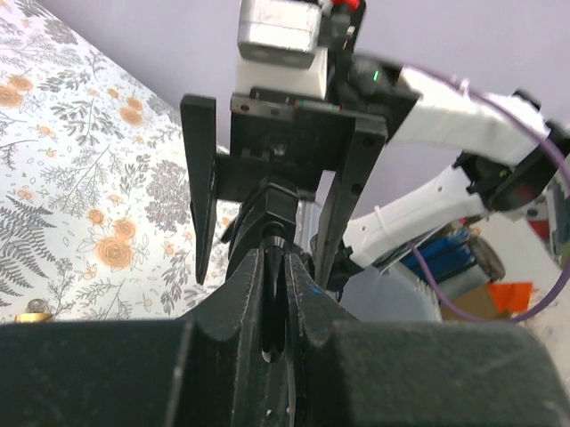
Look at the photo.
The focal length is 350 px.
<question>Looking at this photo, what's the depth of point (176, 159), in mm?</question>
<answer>Roughly 623mm from the viewpoint.</answer>
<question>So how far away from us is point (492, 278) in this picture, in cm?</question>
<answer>About 226.6cm.</answer>
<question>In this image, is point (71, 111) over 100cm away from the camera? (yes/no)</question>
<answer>No</answer>
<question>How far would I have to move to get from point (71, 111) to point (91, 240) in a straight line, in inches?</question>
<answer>Close to 9.0in.</answer>
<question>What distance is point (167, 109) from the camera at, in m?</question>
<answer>0.691m.</answer>
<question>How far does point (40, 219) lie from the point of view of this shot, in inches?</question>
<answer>The depth is 15.9in.</answer>
